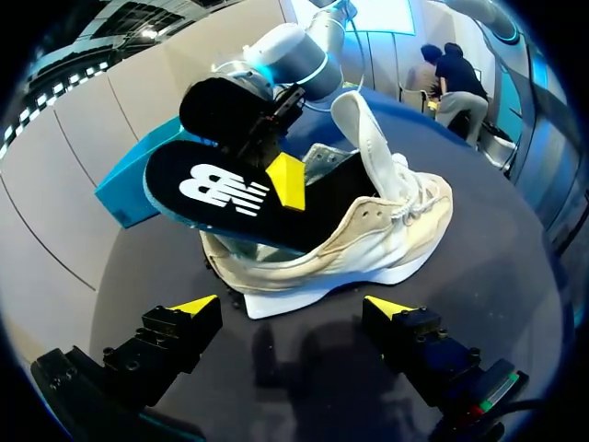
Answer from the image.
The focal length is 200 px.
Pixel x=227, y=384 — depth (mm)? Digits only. 145
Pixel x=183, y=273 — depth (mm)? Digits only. 251
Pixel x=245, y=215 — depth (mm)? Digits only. 103
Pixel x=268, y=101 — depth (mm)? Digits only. 164
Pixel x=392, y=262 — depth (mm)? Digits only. 160
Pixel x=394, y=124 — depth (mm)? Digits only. 417
